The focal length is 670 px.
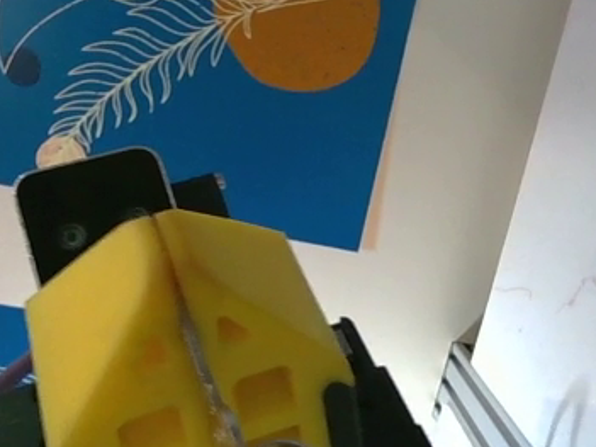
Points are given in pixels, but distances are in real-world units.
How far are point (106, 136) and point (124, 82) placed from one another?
0.183ft

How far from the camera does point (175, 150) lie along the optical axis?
0.66m

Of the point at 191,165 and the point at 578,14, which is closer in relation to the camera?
the point at 578,14

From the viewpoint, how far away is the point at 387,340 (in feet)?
2.34

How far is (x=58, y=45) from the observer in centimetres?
64.0

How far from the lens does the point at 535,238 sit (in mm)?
575

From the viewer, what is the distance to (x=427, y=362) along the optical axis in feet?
2.36

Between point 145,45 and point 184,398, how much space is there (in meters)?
0.59

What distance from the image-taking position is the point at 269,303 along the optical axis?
101 millimetres

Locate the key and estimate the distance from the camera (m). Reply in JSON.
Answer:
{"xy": [191, 349], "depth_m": 0.095}

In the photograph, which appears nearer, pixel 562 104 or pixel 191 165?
pixel 562 104

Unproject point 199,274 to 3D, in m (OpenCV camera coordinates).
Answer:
(-0.014, 0.007, 0.093)

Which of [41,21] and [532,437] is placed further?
[41,21]

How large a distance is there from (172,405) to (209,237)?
26 millimetres

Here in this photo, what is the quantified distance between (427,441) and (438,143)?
540mm

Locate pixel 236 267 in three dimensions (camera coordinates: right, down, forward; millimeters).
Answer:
(-9, 7, 102)

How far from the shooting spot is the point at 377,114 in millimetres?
662

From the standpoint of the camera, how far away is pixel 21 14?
2.076 feet
